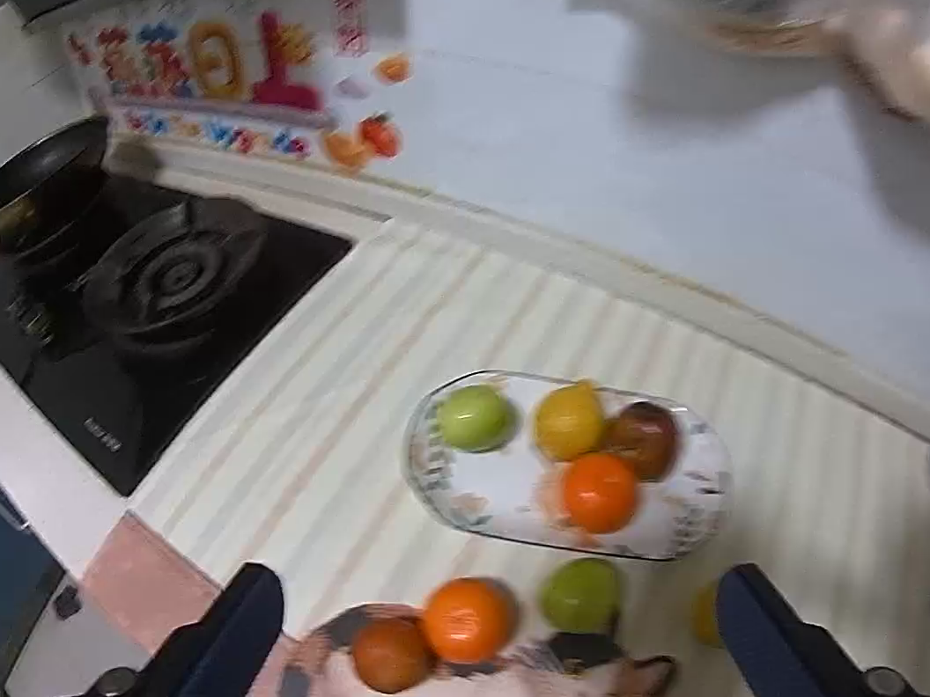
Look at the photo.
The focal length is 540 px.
For the green apple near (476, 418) versus the brown round fruit near (393, 656) in the camera frame, the vertical direction is up.
With respect to the brown round fruit near (393, 656), the orange near (598, 486) is positioned to the right in the frame.
The yellow fruit near (569, 421) sits, compared with the brown round fruit near (393, 656), to the right in the photo.
The vertical direction in the picture that takes the flowered plate near (500, 494) to the brown round fruit near (393, 656) is down.
